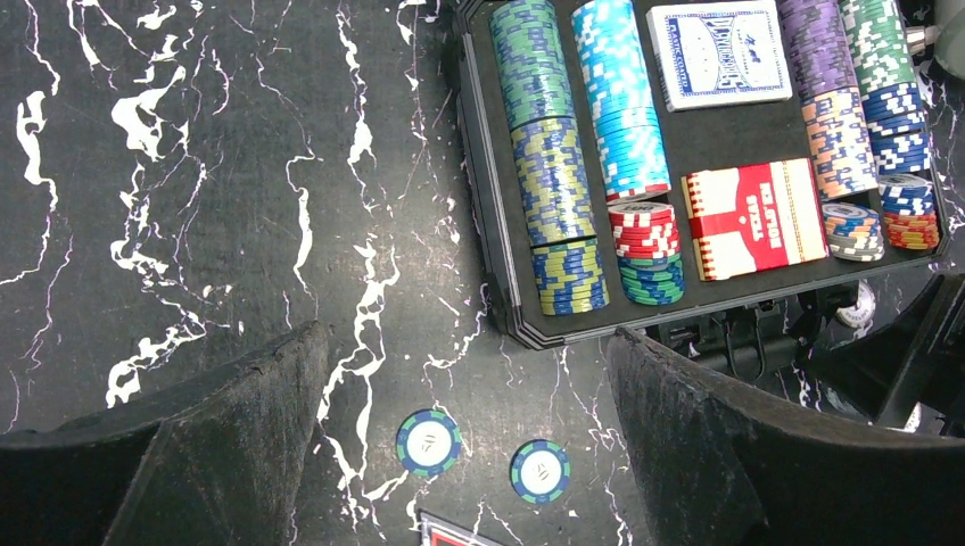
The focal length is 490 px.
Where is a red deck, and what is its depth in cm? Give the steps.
Pixel: (753, 216)
Edges: (745, 166), (765, 270)
Size in the image = sqrt((765 - 745)^2 + (270 - 166)^2) = 106 px
Actual size: about 6.5 cm
Depth = focal length * actual size / size in the image = 490 * 6.5 / 106 = 30.0 cm
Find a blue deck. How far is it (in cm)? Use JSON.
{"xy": [719, 54], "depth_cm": 30.5}
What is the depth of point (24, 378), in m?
0.26
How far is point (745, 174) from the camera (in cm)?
29.9
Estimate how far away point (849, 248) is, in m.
0.32
